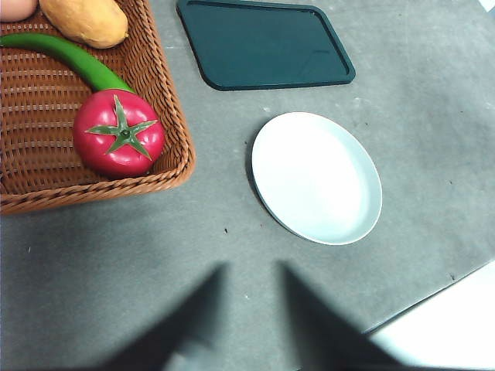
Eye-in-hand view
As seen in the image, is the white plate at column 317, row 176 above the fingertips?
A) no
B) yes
B)
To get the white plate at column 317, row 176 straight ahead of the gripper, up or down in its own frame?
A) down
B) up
A)
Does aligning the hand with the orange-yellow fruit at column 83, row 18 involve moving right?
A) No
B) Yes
A)
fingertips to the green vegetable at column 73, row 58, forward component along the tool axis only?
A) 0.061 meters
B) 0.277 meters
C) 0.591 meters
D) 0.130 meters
B)
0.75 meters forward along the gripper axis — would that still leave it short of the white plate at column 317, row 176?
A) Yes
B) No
B)
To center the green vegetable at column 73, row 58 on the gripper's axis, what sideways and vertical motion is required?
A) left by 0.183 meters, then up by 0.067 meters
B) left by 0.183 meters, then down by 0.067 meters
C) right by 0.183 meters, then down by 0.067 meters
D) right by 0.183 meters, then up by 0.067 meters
A)
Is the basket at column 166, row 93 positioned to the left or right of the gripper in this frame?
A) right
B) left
B)
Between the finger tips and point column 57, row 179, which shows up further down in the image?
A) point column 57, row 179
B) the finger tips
B)
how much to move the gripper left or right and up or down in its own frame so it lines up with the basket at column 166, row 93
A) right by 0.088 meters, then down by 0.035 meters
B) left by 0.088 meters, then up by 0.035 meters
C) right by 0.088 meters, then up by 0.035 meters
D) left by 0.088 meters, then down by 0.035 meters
B)
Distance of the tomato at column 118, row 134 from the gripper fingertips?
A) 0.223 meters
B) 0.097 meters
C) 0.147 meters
A)
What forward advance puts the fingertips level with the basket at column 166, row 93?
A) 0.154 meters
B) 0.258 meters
B)
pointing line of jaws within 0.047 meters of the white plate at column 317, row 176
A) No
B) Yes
A)
